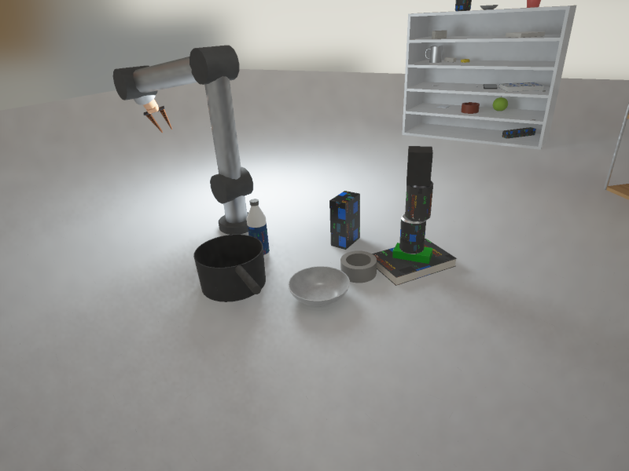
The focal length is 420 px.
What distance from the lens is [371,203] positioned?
176.8 centimetres

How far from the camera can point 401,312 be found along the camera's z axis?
111.9 cm

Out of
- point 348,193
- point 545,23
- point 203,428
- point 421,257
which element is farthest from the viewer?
point 545,23

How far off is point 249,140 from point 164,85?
1341 mm

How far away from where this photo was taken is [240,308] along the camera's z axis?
3.838 feet

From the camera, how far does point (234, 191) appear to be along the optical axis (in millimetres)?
1504

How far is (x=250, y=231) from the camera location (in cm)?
136.0

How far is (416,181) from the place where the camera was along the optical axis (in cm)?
117.1

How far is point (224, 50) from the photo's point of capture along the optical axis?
1331 mm

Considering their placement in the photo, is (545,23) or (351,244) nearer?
(351,244)

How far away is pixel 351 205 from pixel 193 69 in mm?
668

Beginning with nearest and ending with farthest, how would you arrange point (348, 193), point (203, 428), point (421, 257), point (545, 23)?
1. point (203, 428)
2. point (421, 257)
3. point (348, 193)
4. point (545, 23)

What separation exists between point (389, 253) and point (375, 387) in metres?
0.524

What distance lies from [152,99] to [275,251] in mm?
766

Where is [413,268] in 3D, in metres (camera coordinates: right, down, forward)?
(0.297, 0.097, 1.258)

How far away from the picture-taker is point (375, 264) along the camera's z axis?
4.120 ft

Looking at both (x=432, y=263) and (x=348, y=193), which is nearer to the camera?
(x=432, y=263)

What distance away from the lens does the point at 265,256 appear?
1.402m

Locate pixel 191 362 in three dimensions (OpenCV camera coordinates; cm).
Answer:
(-28.9, 29.9, 99.2)

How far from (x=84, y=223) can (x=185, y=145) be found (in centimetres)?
115.5

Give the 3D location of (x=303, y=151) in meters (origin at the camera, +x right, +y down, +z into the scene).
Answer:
(-0.068, -0.502, 2.507)

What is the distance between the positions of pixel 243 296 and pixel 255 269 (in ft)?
0.277
